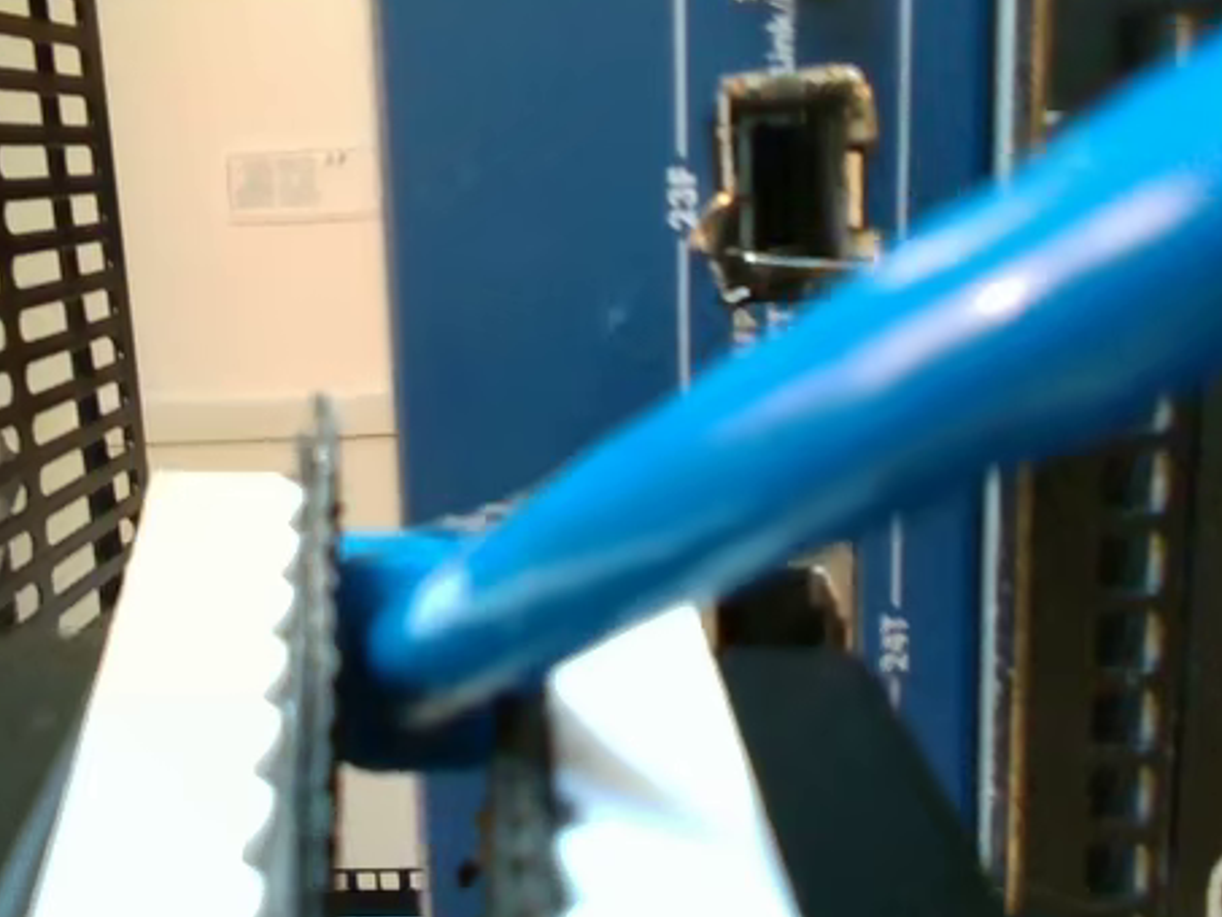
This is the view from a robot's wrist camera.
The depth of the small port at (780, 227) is 12.0 cm.
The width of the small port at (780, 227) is 1.0 cm.
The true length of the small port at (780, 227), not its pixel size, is 1.6 cm.
